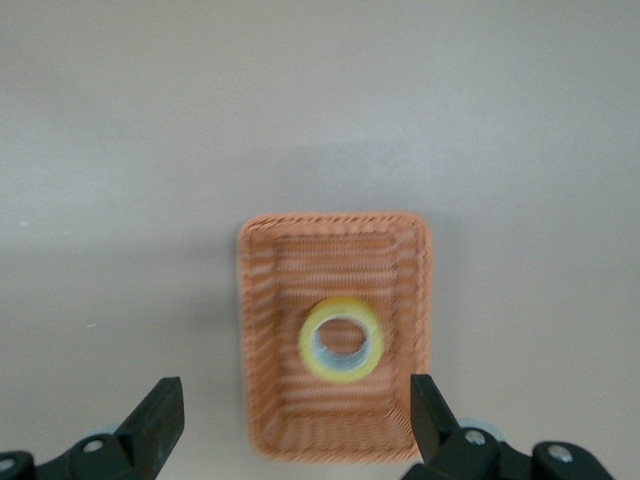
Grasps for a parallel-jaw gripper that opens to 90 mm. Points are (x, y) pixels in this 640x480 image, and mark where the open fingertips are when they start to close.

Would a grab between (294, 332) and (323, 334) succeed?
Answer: Yes

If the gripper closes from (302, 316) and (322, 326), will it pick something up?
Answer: Yes

